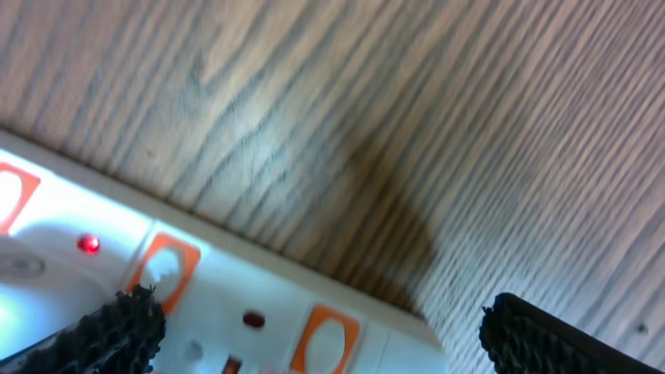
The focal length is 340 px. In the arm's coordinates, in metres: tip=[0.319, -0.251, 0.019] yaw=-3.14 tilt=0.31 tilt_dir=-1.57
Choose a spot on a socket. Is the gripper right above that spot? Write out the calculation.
Socket: at (62, 274)
Spot straight below the gripper: (329, 290)
Gap right in the image ~ -0.066 m
Gap up in the image ~ 0.013 m
Image right, in the arm's axes = (cos(yaw), sin(yaw)) = (cos(-3.14), sin(-3.14)) = (-1.000, -0.002)
Image up, in the arm's axes = (-sin(yaw), cos(yaw)) = (0.002, -1.000)
Move = gap right * image right + gap up * image up = -0.066 * (-1.000, -0.002) + 0.013 * (0.002, -1.000) = (0.066, -0.013) m
Target = tip + move = (0.319, -0.251) + (0.066, -0.013) = (0.385, -0.264) m
Distance to move = sqrt(0.066**2 + (-0.013)**2) = 0.067 m
Lined up (within 0.02 m)? 0.067 >= 0.02, so no
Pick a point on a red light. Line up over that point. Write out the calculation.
Red light: at (88, 244)
Spot straight below the gripper: (329, 290)
Gap right in the image ~ -0.071 m
Gap up in the image ~ 0.016 m
Image right, in the arm's axes = (cos(yaw), sin(yaw)) = (cos(-3.14), sin(-3.14)) = (-1.000, -0.002)
Image up, in the arm's axes = (-sin(yaw), cos(yaw)) = (0.002, -1.000)
Move = gap right * image right + gap up * image up = -0.071 * (-1.000, -0.002) + 0.016 * (0.002, -1.000) = (0.071, -0.016) m
Target = tip + move = (0.319, -0.251) + (0.071, -0.016) = (0.390, -0.267) m
Distance to move = sqrt(0.071**2 + (-0.016)**2) = 0.073 m
Lined up before moving (within 0.02 m)? 0.073 >= 0.02, so no
